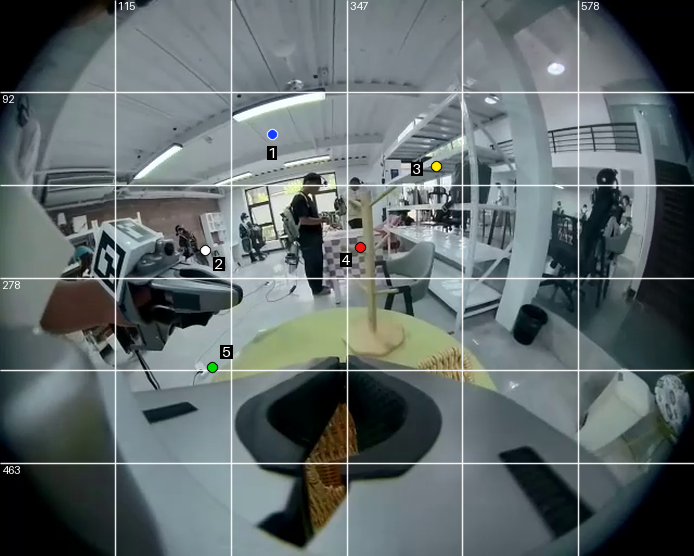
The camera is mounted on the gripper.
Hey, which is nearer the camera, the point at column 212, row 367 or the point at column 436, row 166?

The point at column 212, row 367.

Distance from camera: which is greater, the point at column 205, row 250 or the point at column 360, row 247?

The point at column 205, row 250.

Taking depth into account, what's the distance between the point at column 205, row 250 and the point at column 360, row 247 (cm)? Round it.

About 514 centimeters.

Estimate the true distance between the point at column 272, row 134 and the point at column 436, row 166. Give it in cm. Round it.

About 316 centimeters.

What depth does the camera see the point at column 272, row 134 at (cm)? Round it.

About 250 centimeters.

